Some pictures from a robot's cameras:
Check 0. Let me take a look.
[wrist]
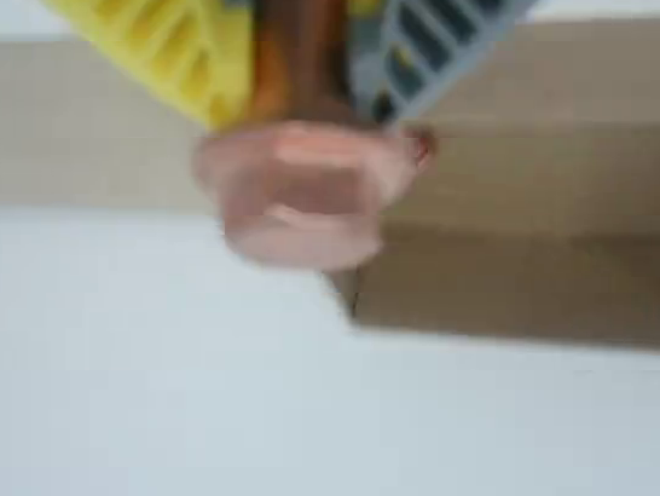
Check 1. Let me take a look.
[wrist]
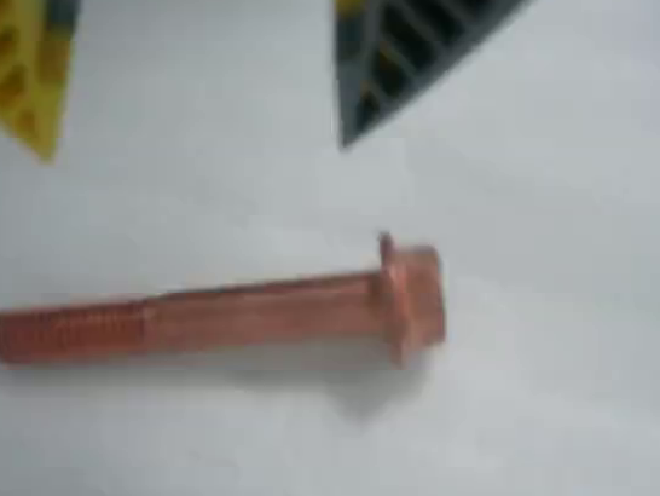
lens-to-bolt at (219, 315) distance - 7.4 inches
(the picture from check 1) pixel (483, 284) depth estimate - 8.3 inches
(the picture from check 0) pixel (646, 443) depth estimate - 13.3 inches
